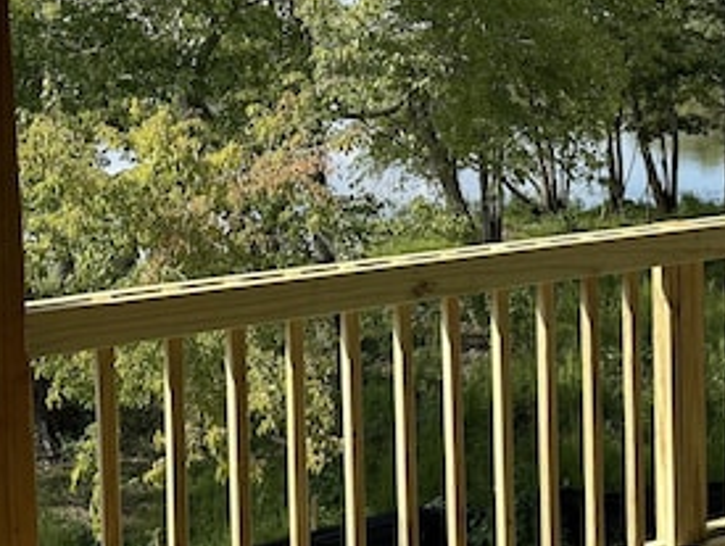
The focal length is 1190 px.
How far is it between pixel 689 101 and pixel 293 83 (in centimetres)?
368

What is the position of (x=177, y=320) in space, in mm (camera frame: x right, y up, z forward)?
(-309, -77, 2014)

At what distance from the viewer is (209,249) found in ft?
21.3

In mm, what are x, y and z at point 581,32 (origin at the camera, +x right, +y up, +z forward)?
(1484, 1628, 7991)

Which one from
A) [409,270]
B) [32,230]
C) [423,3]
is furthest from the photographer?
[423,3]

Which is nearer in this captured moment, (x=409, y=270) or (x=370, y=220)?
(x=409, y=270)

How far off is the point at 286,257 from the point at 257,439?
1054mm

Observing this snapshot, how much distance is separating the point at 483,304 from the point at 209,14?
104 inches

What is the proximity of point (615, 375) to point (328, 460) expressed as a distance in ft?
7.00

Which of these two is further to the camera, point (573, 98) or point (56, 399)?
point (573, 98)

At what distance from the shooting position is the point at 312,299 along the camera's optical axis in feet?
7.06

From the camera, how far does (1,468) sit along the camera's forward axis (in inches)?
68.4

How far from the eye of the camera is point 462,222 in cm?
843

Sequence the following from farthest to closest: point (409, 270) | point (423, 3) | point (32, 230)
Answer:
point (423, 3) → point (32, 230) → point (409, 270)

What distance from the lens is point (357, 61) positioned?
25.3 feet

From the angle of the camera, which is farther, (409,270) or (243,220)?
(243,220)

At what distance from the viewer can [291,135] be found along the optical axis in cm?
747

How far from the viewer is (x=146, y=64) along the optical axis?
744cm

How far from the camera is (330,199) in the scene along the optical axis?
737 centimetres

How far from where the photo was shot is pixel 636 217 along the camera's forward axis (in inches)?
378

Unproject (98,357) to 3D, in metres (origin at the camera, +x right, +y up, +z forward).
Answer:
(-0.43, -0.14, 1.97)

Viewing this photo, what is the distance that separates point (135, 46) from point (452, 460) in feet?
18.2

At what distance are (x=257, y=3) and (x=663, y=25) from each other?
3137 millimetres
